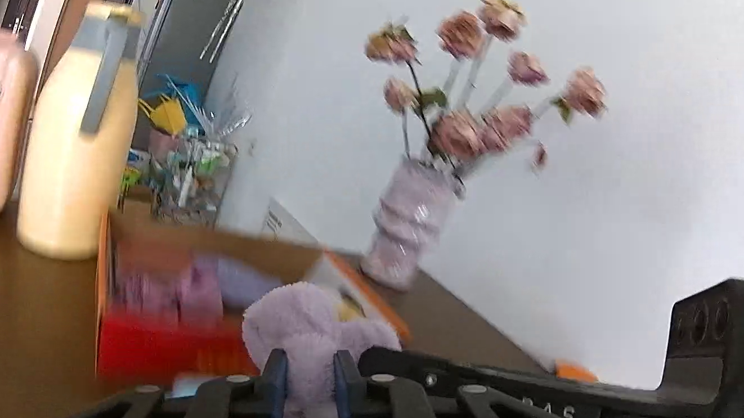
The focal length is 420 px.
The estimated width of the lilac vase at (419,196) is 128 mm.
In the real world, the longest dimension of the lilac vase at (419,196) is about 240 mm.
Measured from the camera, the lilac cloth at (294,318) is 160 mm away.
